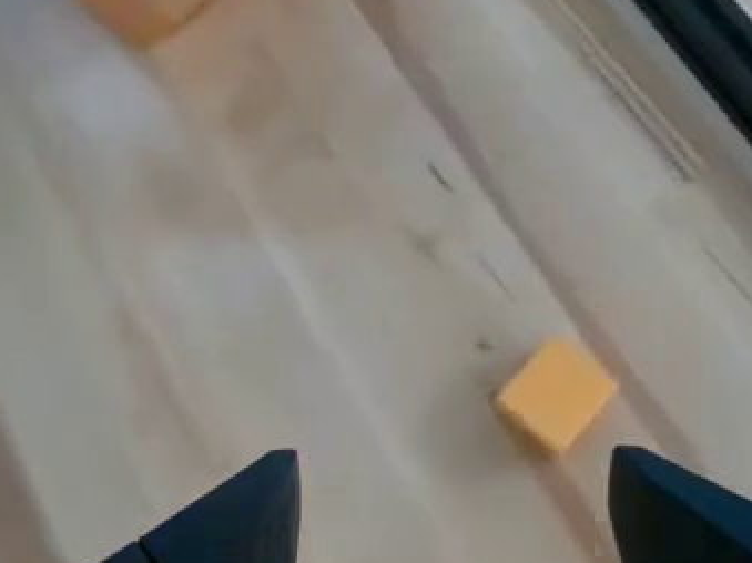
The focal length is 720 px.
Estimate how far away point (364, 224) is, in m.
0.298
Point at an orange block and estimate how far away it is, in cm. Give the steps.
Pixel: (562, 389)
Endpoints: (523, 431), (591, 355)
Span in pixels = sqrt((591 - 523)**2 + (431 - 355)**2) = 102 px
True span ~ 3.5 cm
Distance = focal length * true span / span in pixels = 720 * 3.5 / 102 = 24.7 cm
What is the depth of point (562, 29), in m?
0.300
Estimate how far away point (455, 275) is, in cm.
28.8
